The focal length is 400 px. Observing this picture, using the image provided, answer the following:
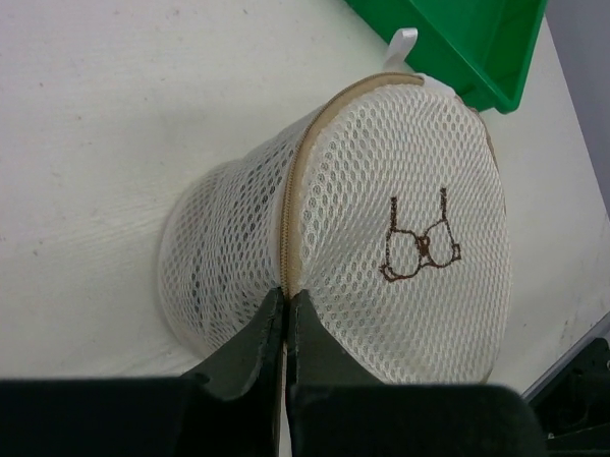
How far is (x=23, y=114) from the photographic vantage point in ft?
0.805

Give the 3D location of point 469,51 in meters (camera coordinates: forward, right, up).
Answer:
(0.483, 0.205, 0.220)

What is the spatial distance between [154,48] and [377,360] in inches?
10.48

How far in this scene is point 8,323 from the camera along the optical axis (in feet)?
0.742

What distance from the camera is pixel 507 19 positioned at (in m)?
0.509

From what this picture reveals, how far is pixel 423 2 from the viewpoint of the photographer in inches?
17.82

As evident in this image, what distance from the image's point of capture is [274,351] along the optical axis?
89 mm

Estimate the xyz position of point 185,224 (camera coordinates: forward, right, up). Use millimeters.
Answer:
(265, -79, 3)

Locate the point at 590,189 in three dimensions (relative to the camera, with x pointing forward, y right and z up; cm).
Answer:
(58.8, 43.7, 5.9)

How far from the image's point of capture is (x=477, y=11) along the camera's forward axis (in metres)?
0.505

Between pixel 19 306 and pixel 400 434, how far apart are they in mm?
263

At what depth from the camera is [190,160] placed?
0.292m

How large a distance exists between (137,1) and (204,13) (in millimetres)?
49

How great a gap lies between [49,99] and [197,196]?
0.108 metres

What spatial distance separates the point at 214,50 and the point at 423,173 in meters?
0.220

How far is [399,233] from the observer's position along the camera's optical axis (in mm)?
170

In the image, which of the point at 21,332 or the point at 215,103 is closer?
the point at 21,332

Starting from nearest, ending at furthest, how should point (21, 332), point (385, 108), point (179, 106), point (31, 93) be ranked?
point (385, 108), point (21, 332), point (31, 93), point (179, 106)

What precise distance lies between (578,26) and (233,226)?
0.707m

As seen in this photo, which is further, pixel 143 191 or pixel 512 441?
pixel 143 191

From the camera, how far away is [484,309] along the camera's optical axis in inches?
7.74

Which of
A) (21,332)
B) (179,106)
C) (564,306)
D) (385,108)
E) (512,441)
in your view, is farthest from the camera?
(564,306)
